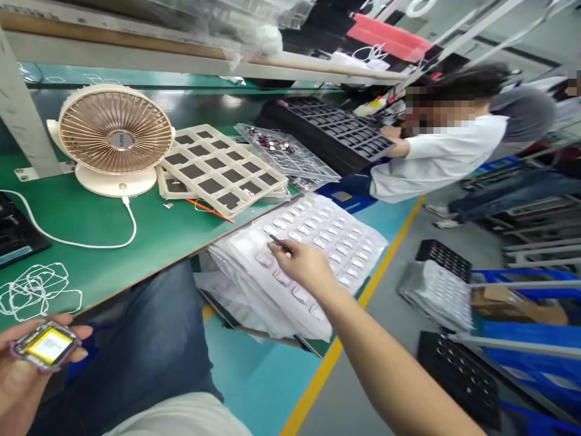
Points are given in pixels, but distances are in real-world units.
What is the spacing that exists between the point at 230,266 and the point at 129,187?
372mm

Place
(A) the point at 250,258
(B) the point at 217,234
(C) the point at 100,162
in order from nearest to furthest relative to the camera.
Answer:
(C) the point at 100,162, (B) the point at 217,234, (A) the point at 250,258

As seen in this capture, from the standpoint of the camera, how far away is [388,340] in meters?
0.38

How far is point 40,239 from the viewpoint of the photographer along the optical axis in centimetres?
14.3

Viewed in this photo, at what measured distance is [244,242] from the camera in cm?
50.1

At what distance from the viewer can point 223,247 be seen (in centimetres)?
47.8

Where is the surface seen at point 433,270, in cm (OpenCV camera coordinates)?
(98.5, 54.0, 230.8)

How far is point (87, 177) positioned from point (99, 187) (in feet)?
0.12

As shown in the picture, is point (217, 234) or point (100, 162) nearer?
point (100, 162)

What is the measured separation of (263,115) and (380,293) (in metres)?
1.81

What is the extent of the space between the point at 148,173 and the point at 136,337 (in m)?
0.45

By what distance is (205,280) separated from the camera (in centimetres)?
86.6

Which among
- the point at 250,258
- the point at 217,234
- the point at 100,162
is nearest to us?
the point at 100,162

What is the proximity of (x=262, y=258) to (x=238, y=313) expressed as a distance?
633mm

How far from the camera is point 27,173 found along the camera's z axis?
162mm

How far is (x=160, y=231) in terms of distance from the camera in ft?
0.94

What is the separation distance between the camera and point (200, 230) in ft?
1.13

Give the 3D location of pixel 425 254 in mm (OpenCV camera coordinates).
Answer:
(1082, 443, 2653)

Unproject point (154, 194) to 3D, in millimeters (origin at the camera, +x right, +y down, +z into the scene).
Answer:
(-240, -60, 314)

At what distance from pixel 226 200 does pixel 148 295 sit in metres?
0.33

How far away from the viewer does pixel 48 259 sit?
14.7cm
